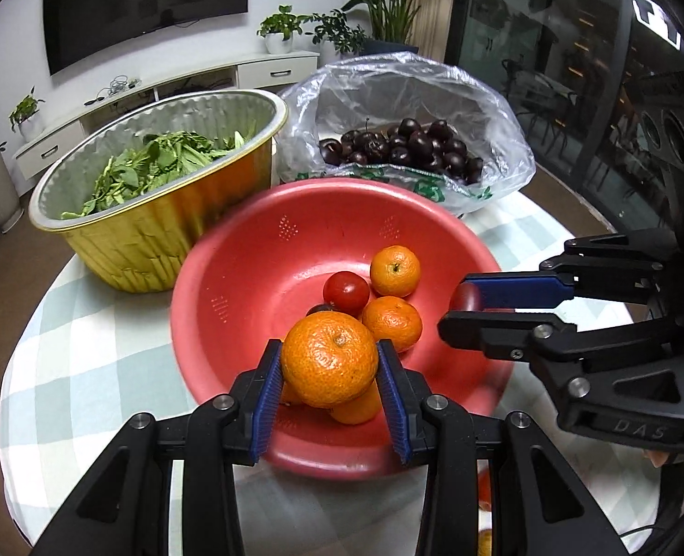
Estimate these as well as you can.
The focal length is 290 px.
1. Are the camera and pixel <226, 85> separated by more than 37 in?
Yes.
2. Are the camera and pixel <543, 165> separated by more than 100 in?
No.
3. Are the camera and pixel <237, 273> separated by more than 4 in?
Yes.
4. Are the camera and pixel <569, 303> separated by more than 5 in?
Yes.
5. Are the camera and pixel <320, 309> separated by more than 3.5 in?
Yes.
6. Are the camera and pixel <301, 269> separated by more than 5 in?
Yes.
